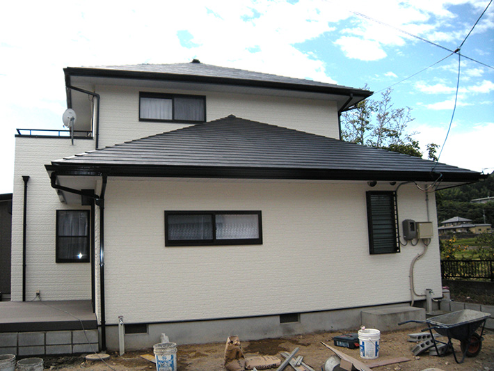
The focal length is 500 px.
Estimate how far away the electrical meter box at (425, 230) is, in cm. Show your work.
Opposite edges: (416, 230), (433, 230)
Real size ≈ 32.9 cm
Size in pixels = 433 - 416 = 17 px
Depth = focal length × real size / size in pixels = 500 × 32.9 / 17 = 967.6 cm
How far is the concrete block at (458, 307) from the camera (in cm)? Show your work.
Opposite edges: (449, 306), (464, 306)
Real size ≈ 28.3 cm
Size in pixels = 464 - 449 = 15 px
Depth = focal length × real size / size in pixels = 500 × 28.3 / 15 = 943.3 cm
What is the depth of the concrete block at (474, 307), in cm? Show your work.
Opposite edges: (464, 305), (481, 307)
Real size ≈ 31.2 cm
Size in pixels = √((481 - 464)² + (307 - 305)²) = 17 px
Depth = focal length × real size / size in pixels = 500 × 31.2 / 17 = 917.6 cm
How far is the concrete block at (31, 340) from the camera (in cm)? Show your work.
Opposite edges: (18, 339), (44, 338)
Real size ≈ 38.2 cm
Size in pixels = √((44 - 18)² + (339 - 338)²) = 26 px
Depth = focal length × real size / size in pixels = 500 × 38.2 / 26 = 734.6 cm
